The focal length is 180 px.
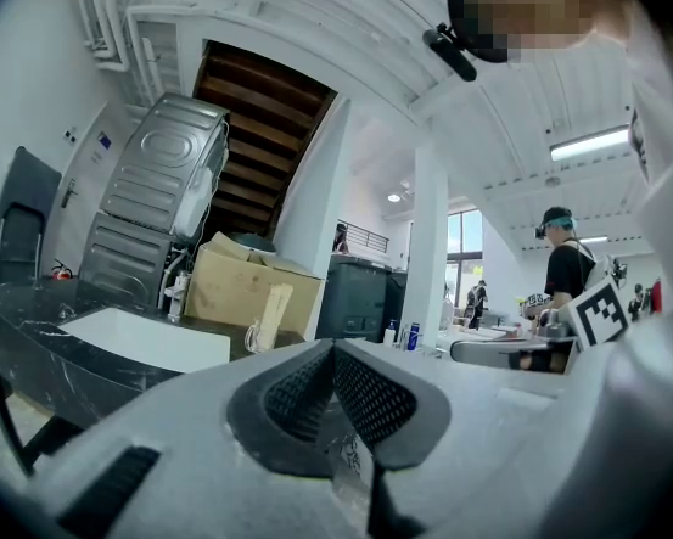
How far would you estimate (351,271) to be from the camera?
4.418 feet

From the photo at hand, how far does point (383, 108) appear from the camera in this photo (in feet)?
4.104

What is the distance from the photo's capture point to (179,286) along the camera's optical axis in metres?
0.536

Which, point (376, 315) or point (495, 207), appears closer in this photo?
point (376, 315)

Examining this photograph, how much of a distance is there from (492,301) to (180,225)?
21.221 feet

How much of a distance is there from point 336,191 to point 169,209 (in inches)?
39.07

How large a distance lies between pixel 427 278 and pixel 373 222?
4.772 m

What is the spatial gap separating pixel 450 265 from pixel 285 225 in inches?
226.05

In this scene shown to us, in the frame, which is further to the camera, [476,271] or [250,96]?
[476,271]

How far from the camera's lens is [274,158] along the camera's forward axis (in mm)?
1774

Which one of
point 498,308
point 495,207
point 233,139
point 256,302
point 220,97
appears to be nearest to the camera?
point 256,302

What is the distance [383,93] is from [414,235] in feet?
4.190

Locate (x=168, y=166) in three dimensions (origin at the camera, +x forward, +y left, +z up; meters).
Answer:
(0.682, 0.905, 0.532)

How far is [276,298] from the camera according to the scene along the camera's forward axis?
56.1 centimetres

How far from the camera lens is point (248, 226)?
253.0cm

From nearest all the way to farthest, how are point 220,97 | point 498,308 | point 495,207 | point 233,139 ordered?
1. point 220,97
2. point 233,139
3. point 495,207
4. point 498,308

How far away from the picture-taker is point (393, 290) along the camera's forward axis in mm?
1715

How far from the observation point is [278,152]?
5.788 ft

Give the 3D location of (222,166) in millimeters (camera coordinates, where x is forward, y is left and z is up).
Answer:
(1203, 930, 821)

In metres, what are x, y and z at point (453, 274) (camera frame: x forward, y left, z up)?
(5.579, -3.877, -0.224)

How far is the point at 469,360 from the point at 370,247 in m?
5.710

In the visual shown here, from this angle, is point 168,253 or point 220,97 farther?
point 220,97

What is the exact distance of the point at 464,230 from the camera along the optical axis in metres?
5.387
